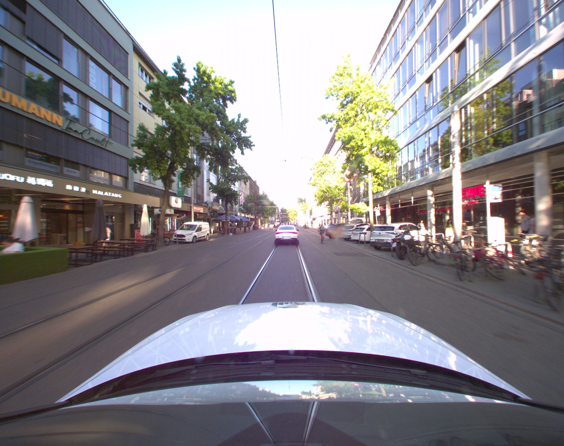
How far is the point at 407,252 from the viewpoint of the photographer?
9.76 metres

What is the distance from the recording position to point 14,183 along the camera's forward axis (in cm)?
841

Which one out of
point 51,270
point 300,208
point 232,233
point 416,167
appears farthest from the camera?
point 300,208

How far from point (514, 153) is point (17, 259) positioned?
58.5 ft

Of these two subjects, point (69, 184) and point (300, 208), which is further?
point (300, 208)

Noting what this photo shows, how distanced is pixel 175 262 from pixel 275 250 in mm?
5361

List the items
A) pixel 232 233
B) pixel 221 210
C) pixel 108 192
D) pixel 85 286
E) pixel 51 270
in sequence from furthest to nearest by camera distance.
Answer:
pixel 221 210
pixel 232 233
pixel 108 192
pixel 51 270
pixel 85 286

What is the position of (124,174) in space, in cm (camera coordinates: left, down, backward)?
(1302, -379, -1703)

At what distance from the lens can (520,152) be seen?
8.44 metres

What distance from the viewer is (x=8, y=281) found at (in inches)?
236

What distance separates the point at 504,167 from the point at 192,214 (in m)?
26.5

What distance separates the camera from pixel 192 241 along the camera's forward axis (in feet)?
58.8

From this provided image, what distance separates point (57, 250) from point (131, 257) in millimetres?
3589

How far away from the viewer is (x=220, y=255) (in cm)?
1068

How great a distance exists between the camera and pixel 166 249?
1390 centimetres

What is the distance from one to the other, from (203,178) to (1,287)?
29189 millimetres

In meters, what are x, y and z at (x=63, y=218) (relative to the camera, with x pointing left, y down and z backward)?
(15.34, -0.24, -14.52)

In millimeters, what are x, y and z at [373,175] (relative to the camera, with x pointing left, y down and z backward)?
(-6376, -3359, -15429)

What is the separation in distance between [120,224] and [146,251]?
6681mm

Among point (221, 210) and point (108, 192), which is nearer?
point (108, 192)

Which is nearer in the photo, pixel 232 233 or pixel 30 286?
pixel 30 286

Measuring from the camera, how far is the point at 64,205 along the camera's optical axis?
14.1 metres

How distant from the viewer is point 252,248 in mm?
13821
